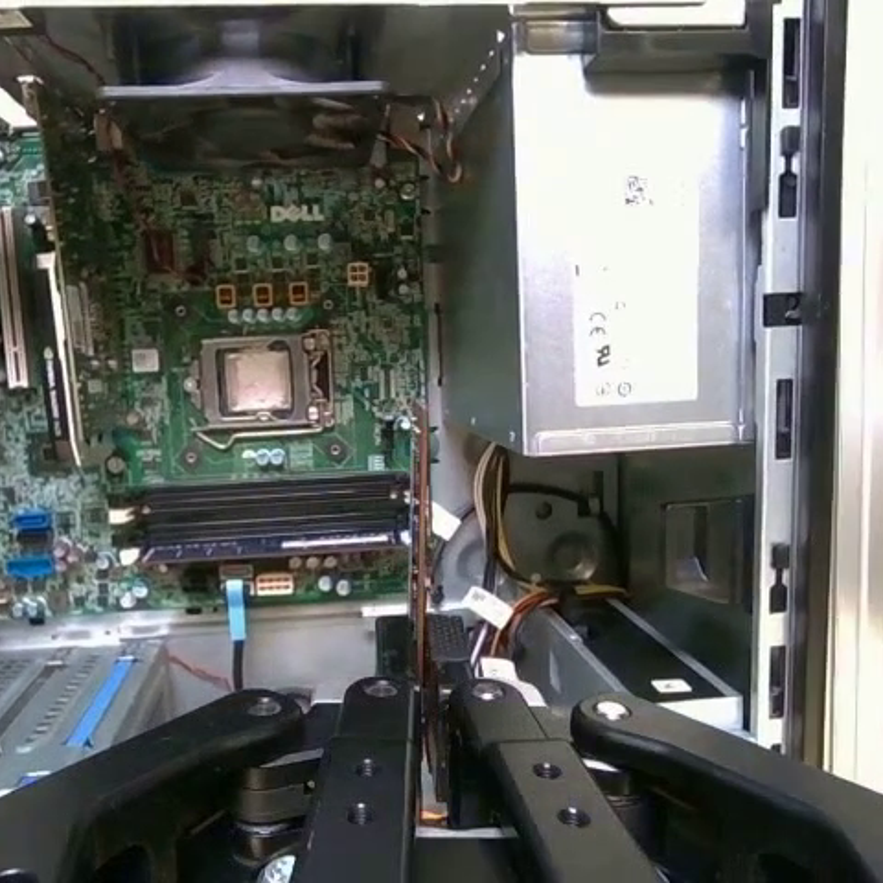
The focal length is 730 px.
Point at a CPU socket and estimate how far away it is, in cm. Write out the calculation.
Location: (256, 381)
Edge pixels: (197, 385), (331, 379)
Apparent size = √((331 − 197)² + (385 − 379)²) = 134 px
Actual size ≈ 6.8 cm
Distance = focal length × actual size ÷ apparent size = 730 × 6.8 ÷ 134 = 37.0 cm
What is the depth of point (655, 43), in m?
0.222
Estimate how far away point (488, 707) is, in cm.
11.5
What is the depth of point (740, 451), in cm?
25.8
